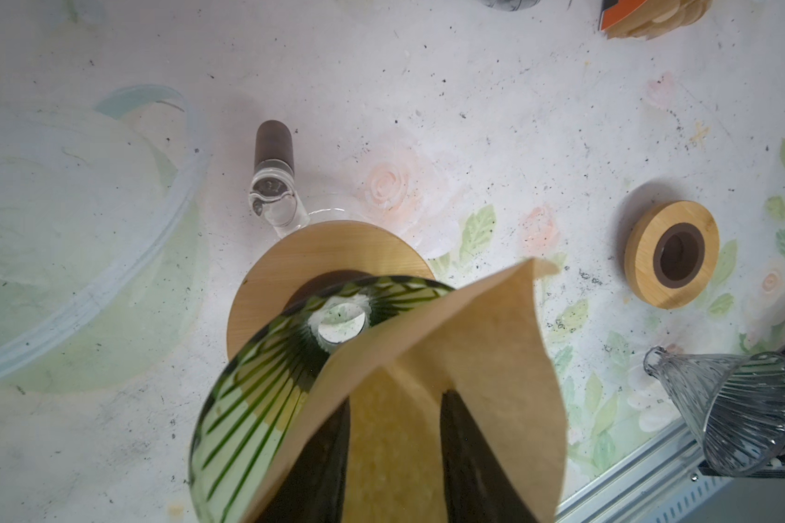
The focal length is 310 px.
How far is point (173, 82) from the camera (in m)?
0.223
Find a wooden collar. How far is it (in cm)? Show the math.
Location: (318, 249)
Edge pixels: (231, 307), (401, 239)
Size in the image = sqrt((401 - 231)**2 + (307 - 239)**2) = 183 px
True size ~ 7.8 cm
Depth = focal length * true size / size in the image = 310 * 7.8 / 183 = 13.2 cm
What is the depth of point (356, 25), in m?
0.242
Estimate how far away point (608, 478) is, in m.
0.361
